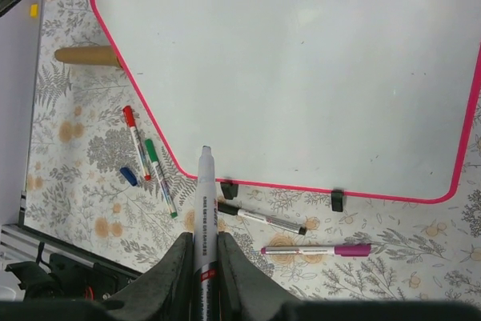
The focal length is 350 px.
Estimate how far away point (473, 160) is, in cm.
36.8
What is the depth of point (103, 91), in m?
0.66
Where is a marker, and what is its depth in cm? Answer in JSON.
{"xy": [148, 142], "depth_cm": 59.5}
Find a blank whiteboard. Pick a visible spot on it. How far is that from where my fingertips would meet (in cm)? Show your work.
Where the fingertips would meet: pixel (205, 238), depth ≈ 14.9 cm
Blank whiteboard: pixel (322, 88), depth ≈ 32.1 cm
Forward = object depth − fingertip depth = 32.1 − 14.9 = 17.2 cm
Right of the fingertips ≈ 10.9 cm
Down from the fingertips ≈ -11.9 cm
Straight-line distance = √(forward² + right² + down²) = √(17.2² + 10.9² + (-11.9)²) = 23.6 cm
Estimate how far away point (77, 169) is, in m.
0.70
